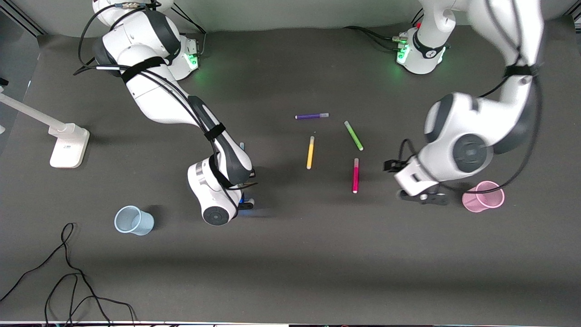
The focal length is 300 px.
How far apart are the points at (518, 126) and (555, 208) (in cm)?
70.5
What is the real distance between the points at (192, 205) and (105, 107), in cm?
59.4
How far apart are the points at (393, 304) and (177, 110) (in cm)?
85.3
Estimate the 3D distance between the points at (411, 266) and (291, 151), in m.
0.573
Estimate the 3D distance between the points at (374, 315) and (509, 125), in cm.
67.7
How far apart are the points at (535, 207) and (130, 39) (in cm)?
133.8
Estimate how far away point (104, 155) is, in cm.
115.7
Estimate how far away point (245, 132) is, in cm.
117.0
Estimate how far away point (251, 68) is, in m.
1.265
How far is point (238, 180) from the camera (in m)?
0.766
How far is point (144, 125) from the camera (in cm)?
120.0
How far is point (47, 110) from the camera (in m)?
1.252
